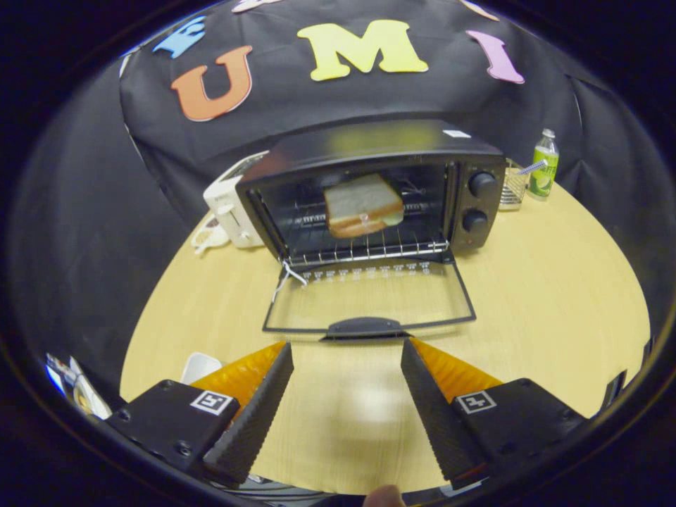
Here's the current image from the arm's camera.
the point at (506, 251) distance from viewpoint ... 30.8cm.
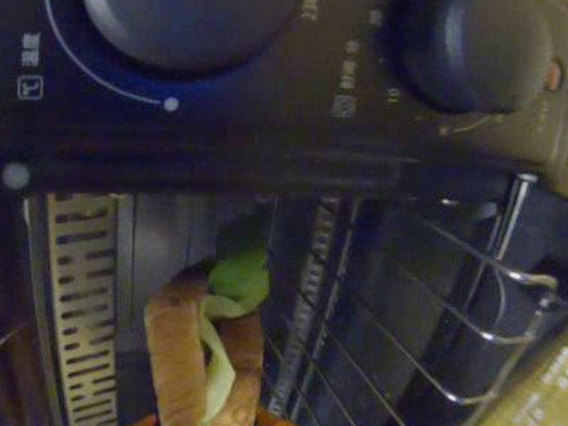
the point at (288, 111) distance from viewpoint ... 7.2cm.
